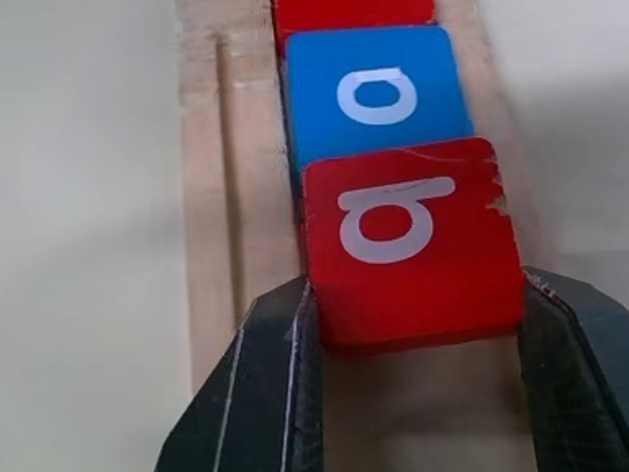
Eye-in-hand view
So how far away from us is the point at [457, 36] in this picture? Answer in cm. 13.7 centimeters
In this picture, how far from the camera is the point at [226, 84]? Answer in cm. 12.9 centimeters
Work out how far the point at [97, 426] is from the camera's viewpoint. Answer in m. 0.103 meters
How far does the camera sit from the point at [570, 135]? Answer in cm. 12.6 centimeters
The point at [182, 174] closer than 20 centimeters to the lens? Yep
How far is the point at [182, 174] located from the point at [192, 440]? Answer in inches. 2.6 inches
